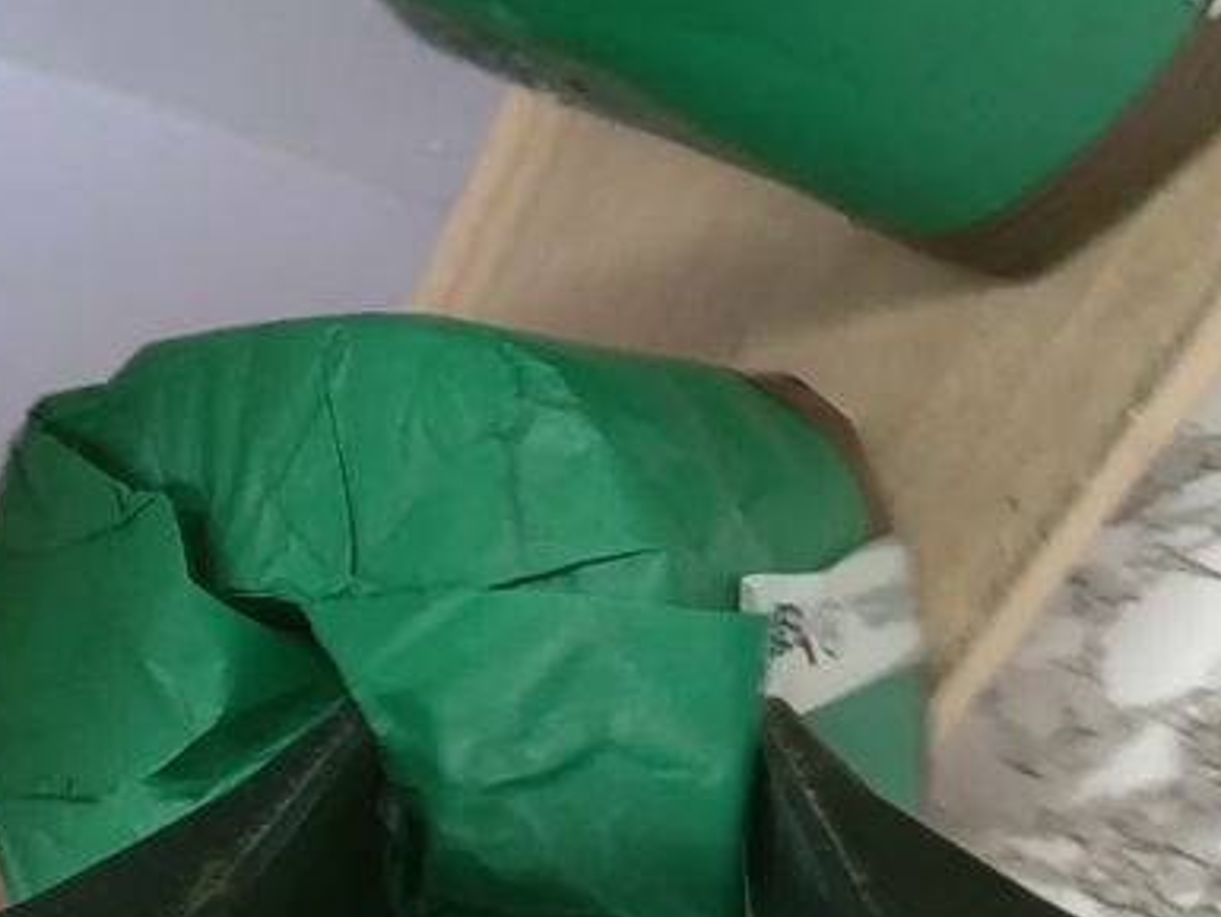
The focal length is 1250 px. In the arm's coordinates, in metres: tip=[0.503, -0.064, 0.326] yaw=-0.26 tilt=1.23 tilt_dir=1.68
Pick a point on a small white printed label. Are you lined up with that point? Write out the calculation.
Small white printed label: pixel (845, 623)
Spot straight below the gripper: (909, 740)
Gap right in the image ≈ 0.009 m (as if seen from straight overhead; perspective puts the point's pixel left of the landing spot)
Gap up in the image ≈ 0.015 m
Image right, in the arm's axes = (cos(yaw), sin(yaw)) = (cos(-0.26), sin(-0.26)) = (0.966, -0.257)
Image up, in the arm's axes = (-sin(yaw), cos(yaw)) = (0.257, 0.966)
Move = gap right × image right + gap up × image up = 0.009 × (0.966, -0.257) + 0.015 × (0.257, 0.966) = (0.013, 0.012) m
Goal = tip + move = (0.503, -0.064) + (0.013, 0.012) = (0.516, -0.052) m
Distance to move = √(0.013² + 0.012²) = 0.018 m
Lined up (within 0.02 m)? 0.018 < 0.02, so yes
